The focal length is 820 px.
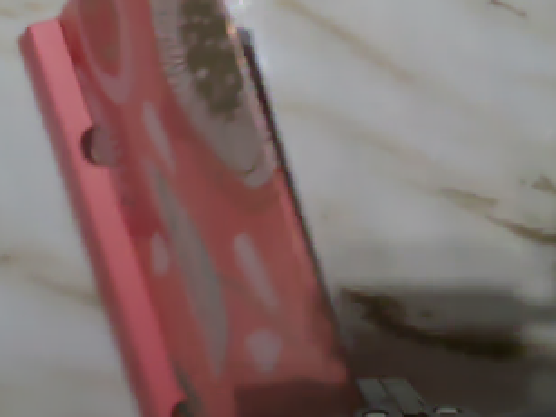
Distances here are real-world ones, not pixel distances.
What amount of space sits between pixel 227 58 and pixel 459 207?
0.240 meters

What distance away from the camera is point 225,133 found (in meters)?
0.276

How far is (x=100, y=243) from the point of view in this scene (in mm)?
428

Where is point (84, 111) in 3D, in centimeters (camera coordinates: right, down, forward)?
(-10.0, -5.0, 42.0)

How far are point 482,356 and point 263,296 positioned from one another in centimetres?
21.9

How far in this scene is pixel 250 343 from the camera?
322 mm

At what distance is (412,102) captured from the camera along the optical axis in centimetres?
45.3

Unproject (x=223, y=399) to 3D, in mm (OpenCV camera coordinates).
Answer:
(-25, 89, 378)

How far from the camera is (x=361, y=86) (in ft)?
1.481

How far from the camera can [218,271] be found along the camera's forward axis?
0.329m

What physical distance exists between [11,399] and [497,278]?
0.928 feet

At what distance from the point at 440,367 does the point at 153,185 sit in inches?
8.11

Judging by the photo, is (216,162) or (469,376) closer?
(216,162)

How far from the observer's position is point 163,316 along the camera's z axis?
0.418 m

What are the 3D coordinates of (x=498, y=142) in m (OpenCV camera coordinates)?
(0.121, -0.036, 0.457)

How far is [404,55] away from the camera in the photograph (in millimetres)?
450

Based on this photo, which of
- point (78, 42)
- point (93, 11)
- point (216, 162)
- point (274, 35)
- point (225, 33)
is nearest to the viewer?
point (225, 33)

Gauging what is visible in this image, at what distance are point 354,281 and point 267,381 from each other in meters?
0.153

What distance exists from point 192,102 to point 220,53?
0.124ft

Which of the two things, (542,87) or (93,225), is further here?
(542,87)

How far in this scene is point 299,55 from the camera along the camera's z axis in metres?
0.448

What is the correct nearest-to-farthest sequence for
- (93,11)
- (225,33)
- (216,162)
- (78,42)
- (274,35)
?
(225,33) < (216,162) < (93,11) < (78,42) < (274,35)

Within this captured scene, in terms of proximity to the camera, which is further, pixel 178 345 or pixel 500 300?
pixel 500 300
